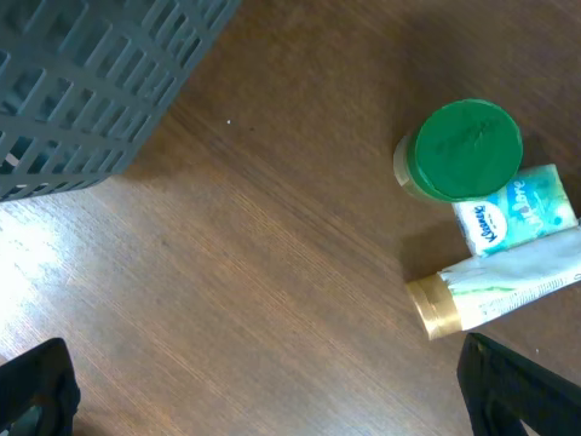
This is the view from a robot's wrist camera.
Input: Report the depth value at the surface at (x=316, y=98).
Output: 35.0 centimetres
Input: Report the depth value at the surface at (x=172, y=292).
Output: 36.8 centimetres
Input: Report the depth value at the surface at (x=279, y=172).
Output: 35.5 centimetres
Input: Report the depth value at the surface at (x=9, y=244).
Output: 38.2 centimetres
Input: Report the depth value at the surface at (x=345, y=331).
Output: 35.4 centimetres
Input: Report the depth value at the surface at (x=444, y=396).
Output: 34.8 centimetres
